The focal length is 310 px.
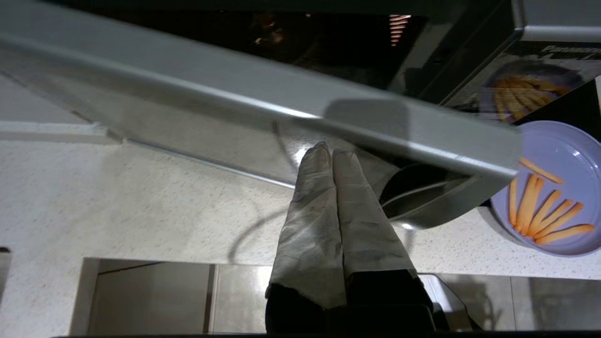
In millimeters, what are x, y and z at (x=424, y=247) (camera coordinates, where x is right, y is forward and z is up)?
(178, 436, -107)

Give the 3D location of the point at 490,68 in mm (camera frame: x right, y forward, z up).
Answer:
(152, 241, 83)

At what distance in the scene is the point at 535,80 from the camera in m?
0.257

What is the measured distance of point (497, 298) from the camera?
3.886ft

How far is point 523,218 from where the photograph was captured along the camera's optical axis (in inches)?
16.70

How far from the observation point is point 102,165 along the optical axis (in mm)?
435

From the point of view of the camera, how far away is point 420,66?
284mm

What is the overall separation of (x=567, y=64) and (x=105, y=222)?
0.534 m

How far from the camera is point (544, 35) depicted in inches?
7.93

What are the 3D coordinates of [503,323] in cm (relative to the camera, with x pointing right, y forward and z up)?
(78.9, 116.7, -58.4)

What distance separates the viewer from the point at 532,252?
1.425 ft

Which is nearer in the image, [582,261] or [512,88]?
[512,88]

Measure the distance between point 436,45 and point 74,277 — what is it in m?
0.507

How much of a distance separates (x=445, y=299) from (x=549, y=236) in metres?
0.648

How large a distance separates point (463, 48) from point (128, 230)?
1.481 ft

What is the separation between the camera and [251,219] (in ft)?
1.426

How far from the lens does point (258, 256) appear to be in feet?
1.400

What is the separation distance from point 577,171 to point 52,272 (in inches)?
29.57

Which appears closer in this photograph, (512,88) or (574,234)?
(512,88)

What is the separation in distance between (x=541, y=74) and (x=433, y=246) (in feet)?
0.873

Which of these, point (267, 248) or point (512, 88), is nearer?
point (512, 88)
